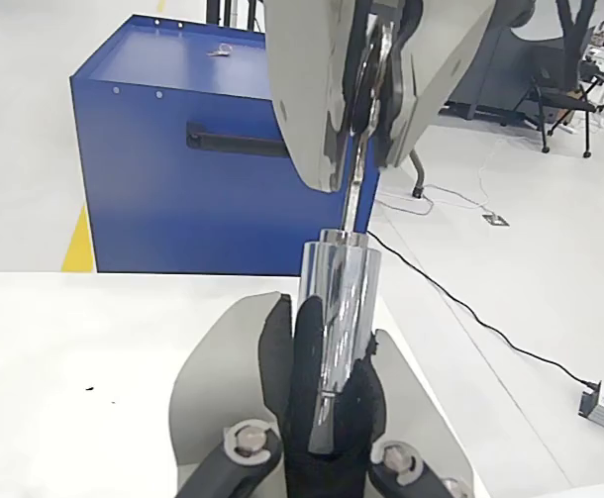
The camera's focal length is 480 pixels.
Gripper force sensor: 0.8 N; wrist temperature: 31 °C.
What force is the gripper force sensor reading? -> The gripper force sensor is reading 0.8 N.
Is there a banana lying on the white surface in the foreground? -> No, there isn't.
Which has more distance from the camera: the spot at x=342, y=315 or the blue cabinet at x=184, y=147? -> The blue cabinet.
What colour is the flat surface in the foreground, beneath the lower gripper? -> White.
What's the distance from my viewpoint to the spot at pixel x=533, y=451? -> Approx. 4.1 feet.
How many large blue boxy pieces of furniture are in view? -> There is one large blue boxy piece of furniture in view.
